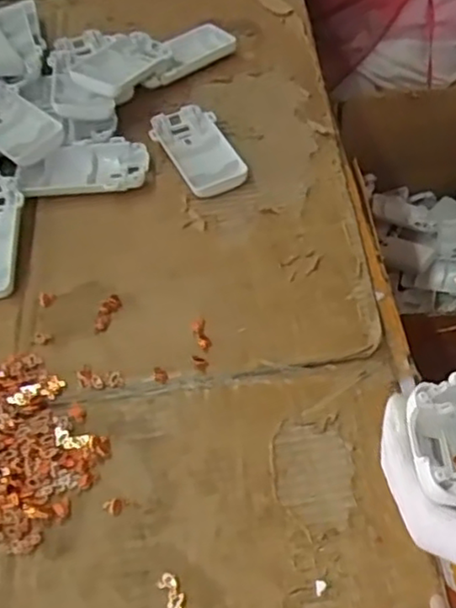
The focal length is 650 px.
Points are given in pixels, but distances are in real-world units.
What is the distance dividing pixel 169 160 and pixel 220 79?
0.351 feet

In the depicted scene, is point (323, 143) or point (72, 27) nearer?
point (323, 143)

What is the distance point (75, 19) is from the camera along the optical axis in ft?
2.163

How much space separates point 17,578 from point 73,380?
117mm

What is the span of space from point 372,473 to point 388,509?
0.89 inches

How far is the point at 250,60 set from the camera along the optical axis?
1.943 ft

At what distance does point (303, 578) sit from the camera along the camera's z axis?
1.107 feet

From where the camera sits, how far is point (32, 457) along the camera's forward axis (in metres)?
0.397

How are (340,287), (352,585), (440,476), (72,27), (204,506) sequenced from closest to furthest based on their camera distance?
(440,476), (352,585), (204,506), (340,287), (72,27)

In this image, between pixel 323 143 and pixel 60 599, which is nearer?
pixel 60 599

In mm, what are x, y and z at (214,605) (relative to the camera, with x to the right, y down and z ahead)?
(-5, 159, 338)

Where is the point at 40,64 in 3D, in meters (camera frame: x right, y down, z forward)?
(-0.144, -0.191, 0.576)

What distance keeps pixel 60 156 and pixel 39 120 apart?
0.034 metres

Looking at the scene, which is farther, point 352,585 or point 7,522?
point 7,522

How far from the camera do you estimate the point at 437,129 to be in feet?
2.631

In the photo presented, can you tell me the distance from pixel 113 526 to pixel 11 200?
0.253 meters

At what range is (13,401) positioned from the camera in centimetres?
41.9

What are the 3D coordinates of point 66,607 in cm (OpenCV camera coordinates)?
(-8.1, 15.9, 35.0)

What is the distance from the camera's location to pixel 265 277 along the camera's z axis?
1.487 ft

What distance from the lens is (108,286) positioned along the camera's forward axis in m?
0.467

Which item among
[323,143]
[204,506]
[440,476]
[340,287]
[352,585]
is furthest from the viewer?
[323,143]

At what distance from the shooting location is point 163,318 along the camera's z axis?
17.48 inches

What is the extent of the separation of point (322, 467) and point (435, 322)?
0.284m
